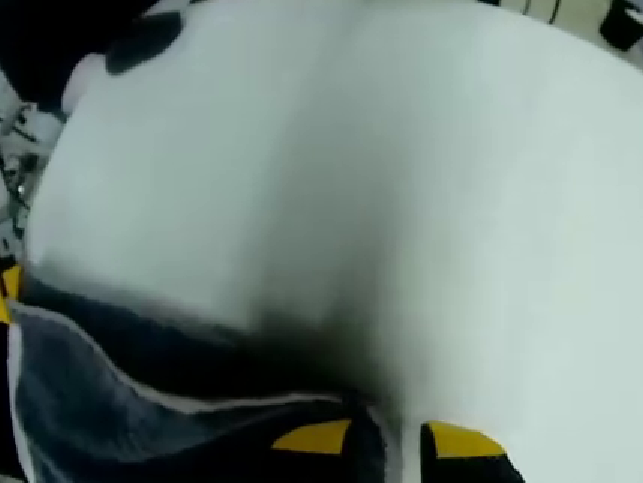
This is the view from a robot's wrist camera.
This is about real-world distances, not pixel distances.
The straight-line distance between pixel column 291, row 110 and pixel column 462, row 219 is 0.113 m.
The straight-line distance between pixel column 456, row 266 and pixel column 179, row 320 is 0.141 m.
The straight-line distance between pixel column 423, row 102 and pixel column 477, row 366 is 0.139 m.
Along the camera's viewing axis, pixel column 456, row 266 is 0.130 m out.
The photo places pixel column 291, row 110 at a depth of 0.174 m.
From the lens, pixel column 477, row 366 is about 0.116 m away.
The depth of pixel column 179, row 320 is 0.153 m.
